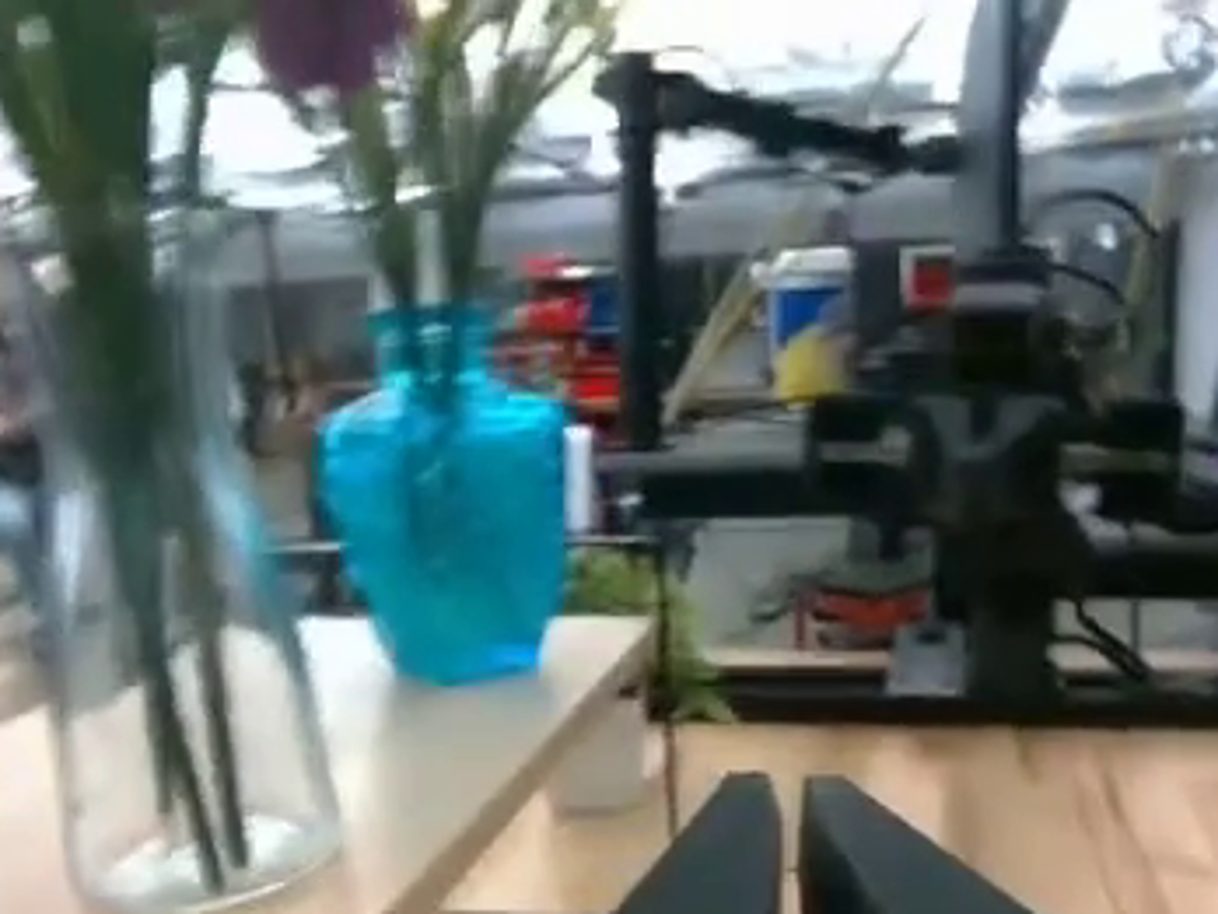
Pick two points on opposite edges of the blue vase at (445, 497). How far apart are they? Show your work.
Actual span ≈ 8.1 cm
Opposite edges: (323, 497), (561, 497)
Span in pixels = 561 - 323 = 238 px
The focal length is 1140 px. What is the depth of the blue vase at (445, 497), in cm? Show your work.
Distance = focal length × actual span / span in pixels = 1140 × 8.1 / 238 = 38.8 cm
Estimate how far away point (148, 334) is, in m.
0.226
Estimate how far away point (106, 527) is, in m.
0.232
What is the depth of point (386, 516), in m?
0.382
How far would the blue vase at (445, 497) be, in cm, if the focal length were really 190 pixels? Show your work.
Distance = focal length × actual span / span in pixels = 190 × 8.1 / 238 = 6.5 cm
